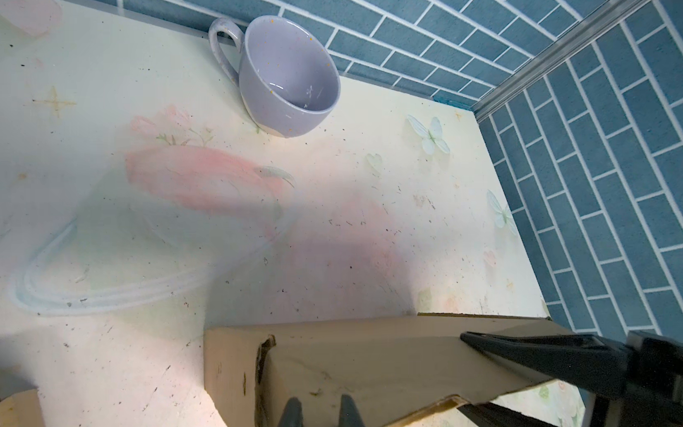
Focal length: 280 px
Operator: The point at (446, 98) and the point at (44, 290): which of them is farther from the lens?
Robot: the point at (446, 98)
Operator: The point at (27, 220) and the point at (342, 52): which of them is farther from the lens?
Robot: the point at (342, 52)
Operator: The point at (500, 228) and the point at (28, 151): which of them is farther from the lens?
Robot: the point at (500, 228)
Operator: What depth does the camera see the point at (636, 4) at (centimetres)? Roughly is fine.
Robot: 60 centimeters
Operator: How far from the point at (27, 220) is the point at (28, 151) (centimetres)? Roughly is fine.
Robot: 6 centimeters
